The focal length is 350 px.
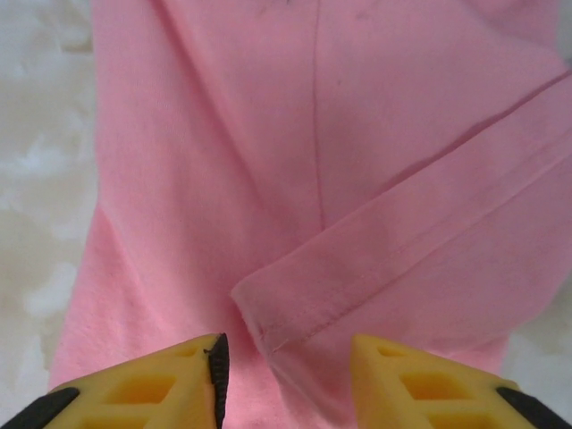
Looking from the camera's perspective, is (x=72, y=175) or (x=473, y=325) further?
(x=72, y=175)

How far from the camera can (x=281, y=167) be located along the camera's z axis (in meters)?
0.136

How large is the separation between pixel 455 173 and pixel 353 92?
5.0cm

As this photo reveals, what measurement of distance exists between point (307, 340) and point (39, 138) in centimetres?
14.1

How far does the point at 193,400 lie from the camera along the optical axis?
64 millimetres

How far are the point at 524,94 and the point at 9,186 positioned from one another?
21.4 cm

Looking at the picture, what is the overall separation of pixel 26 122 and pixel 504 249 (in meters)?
0.202

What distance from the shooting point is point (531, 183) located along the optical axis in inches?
5.06

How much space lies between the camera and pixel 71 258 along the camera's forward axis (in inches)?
5.61

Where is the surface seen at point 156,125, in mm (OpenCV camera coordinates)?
(-49, -35, 133)

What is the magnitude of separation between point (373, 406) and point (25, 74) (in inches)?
7.43

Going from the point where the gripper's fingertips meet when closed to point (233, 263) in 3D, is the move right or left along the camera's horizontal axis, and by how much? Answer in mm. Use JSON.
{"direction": "left", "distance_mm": 20}

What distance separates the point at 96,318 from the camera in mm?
138

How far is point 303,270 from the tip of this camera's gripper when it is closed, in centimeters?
3.8

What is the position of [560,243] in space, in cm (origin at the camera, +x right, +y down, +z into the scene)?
(9.8, 0.9, 12.5)

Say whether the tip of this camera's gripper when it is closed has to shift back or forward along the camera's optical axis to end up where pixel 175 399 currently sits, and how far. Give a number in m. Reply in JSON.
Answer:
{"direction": "back", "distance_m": 0.033}

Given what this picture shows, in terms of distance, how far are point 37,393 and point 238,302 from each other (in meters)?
0.091

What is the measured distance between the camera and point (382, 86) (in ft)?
0.459

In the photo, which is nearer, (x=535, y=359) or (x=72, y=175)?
(x=535, y=359)

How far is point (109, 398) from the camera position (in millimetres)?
62

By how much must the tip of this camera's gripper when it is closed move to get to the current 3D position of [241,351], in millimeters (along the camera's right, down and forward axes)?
(-17, 13, 34)

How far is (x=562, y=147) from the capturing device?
129mm

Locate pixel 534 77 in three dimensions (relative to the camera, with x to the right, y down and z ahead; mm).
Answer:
(96, -55, 135)

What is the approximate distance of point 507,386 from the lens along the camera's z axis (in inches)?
2.51

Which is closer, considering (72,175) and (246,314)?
(246,314)
